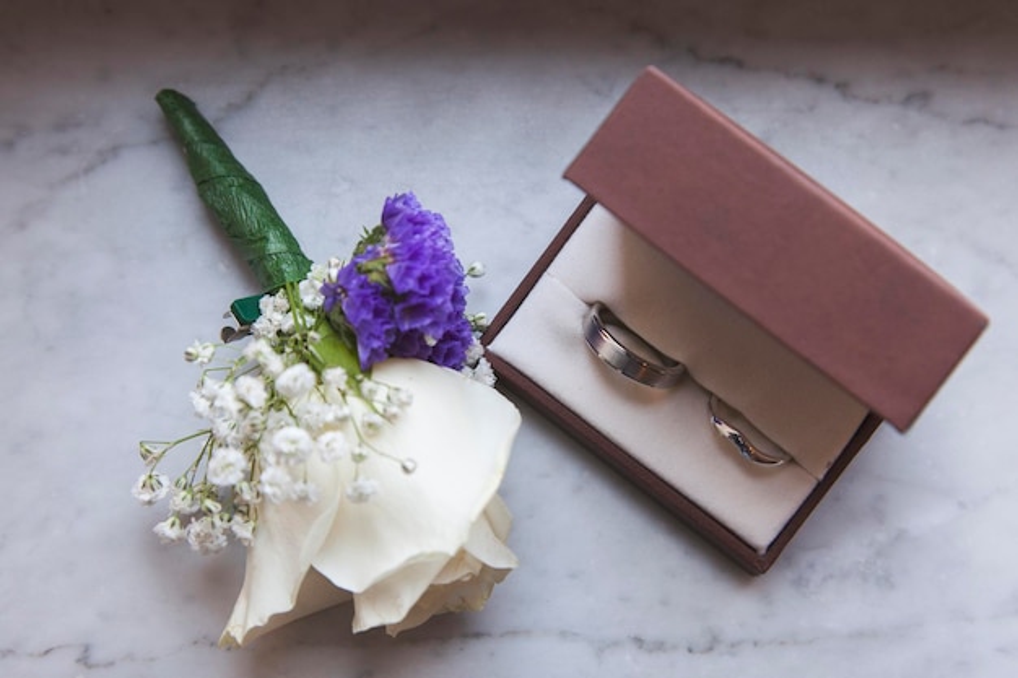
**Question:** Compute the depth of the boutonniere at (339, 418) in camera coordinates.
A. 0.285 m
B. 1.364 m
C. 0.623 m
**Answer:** A. 0.285 m

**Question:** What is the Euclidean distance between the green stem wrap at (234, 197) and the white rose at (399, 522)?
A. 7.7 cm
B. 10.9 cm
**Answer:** A. 7.7 cm

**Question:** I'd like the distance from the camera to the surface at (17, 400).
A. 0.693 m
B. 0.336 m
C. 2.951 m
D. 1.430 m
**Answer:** B. 0.336 m

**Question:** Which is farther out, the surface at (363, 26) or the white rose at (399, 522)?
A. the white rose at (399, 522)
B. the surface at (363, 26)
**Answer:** B. the surface at (363, 26)

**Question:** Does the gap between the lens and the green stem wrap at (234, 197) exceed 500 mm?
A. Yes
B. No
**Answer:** B. No

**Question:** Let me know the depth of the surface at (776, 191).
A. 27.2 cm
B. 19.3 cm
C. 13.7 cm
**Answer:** A. 27.2 cm

